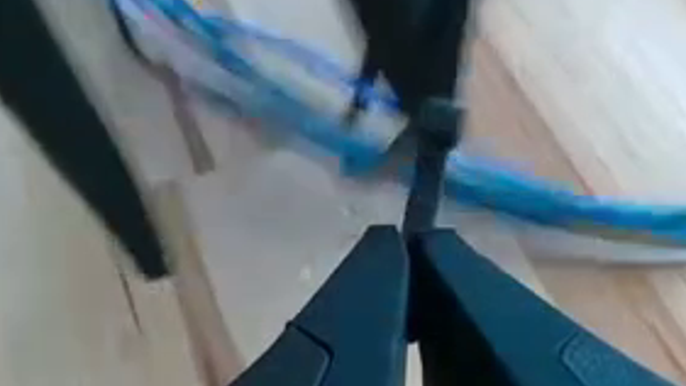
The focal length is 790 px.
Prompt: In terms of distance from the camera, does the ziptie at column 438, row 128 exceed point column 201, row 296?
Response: no

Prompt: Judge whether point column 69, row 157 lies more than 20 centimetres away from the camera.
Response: no

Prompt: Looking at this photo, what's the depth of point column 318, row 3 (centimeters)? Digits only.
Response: 24.9

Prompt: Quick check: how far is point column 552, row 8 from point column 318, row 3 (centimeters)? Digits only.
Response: 8.0

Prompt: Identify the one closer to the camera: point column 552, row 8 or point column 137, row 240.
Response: point column 137, row 240

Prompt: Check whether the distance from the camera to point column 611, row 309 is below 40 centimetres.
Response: yes

